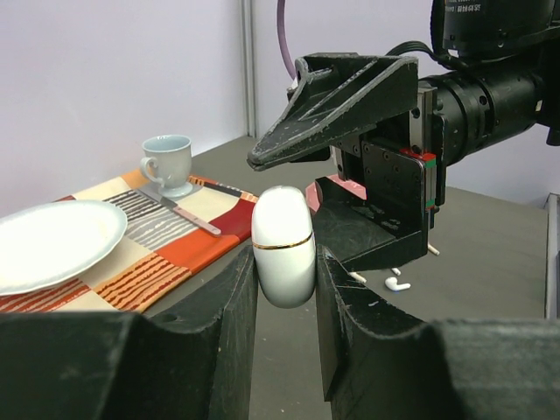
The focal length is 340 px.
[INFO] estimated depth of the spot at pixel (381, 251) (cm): 17.4
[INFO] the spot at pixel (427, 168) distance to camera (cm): 16.8
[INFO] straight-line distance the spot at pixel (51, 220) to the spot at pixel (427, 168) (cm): 54.1
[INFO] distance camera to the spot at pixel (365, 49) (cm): 72.0
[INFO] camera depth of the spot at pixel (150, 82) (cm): 69.3
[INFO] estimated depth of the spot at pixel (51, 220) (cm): 50.7
